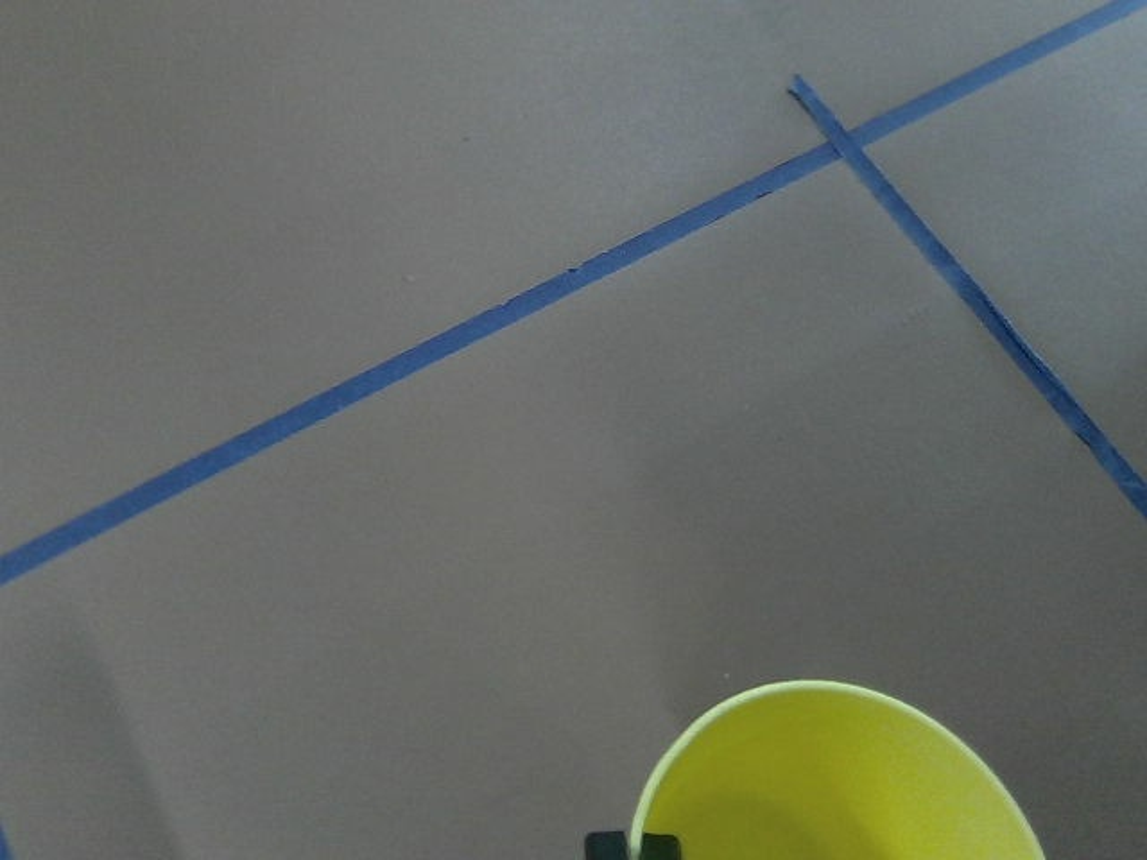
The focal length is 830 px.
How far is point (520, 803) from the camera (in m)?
0.269
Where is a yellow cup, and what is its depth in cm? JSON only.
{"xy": [830, 789], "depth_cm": 21.8}
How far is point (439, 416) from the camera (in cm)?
31.3
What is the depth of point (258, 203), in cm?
34.1
